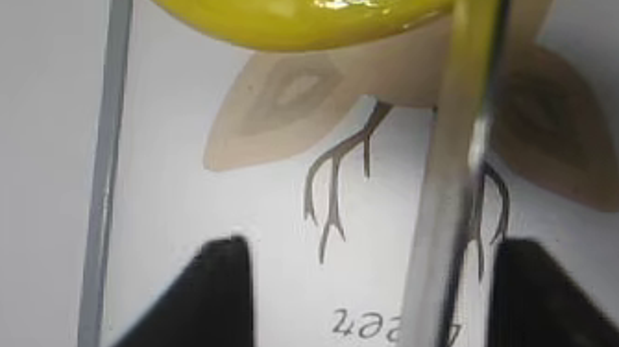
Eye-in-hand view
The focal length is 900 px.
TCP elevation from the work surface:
19 centimeters
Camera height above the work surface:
31 centimeters
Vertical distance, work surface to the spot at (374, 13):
3 centimeters
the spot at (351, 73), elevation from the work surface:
0 centimeters
